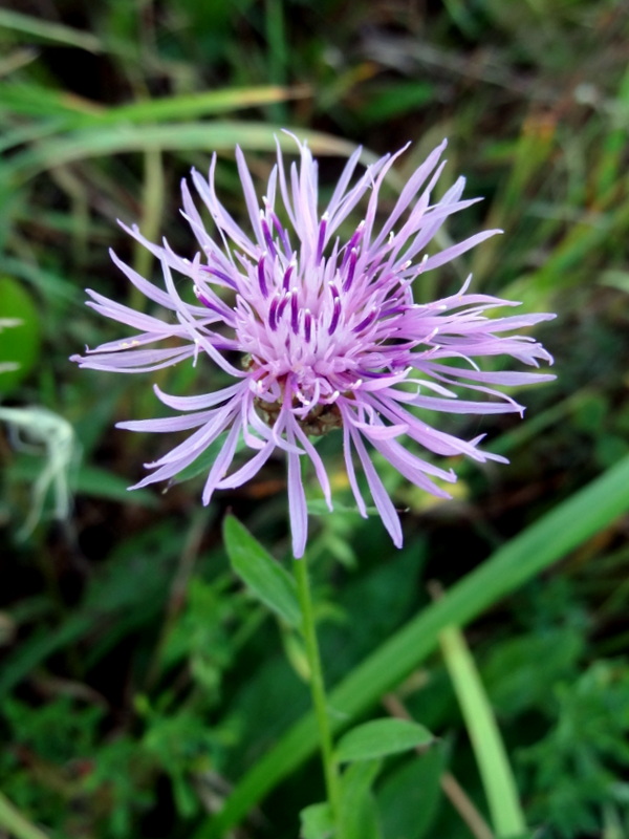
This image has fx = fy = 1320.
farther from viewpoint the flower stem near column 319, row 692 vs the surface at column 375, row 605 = The surface at column 375, row 605.
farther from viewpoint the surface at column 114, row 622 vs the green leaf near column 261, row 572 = The surface at column 114, row 622.
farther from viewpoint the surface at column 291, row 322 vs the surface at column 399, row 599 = The surface at column 399, row 599.
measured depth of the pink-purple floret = 13.4 cm.
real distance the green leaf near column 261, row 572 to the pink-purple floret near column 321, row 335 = 2.6 cm.
